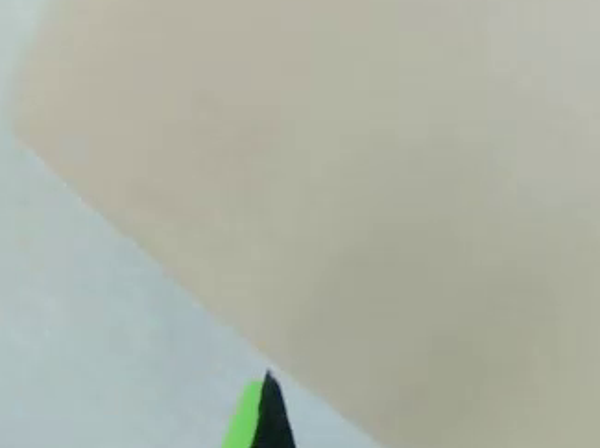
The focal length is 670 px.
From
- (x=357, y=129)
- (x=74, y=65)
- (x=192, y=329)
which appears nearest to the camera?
(x=357, y=129)

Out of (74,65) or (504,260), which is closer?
(504,260)

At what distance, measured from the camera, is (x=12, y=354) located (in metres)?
1.624

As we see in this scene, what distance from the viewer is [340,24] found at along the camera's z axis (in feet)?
1.417

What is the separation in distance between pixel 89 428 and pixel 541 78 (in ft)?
4.927

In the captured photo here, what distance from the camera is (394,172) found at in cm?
43.7

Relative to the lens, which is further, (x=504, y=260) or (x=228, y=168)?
(x=228, y=168)

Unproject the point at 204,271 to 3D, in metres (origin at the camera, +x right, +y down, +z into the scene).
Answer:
(-0.070, 0.035, 0.485)

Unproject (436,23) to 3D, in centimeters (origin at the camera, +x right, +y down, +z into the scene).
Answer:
(8.7, -13.1, 41.4)

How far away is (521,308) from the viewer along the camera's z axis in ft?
1.399

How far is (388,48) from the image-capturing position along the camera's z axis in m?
0.426

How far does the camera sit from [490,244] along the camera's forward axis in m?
0.426

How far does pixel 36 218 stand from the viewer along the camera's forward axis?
5.042ft

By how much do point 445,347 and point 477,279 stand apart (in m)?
0.053

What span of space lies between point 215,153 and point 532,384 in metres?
0.273

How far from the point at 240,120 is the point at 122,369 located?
120.5cm

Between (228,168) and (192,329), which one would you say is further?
(192,329)

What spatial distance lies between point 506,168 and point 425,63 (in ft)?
0.285

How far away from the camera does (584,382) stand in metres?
0.422

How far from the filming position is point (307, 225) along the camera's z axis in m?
0.458

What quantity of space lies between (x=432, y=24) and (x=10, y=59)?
1384 mm

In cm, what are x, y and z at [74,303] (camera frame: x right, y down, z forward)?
(-54.0, 19.1, 153.6)

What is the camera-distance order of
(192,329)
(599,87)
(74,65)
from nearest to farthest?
(599,87)
(74,65)
(192,329)
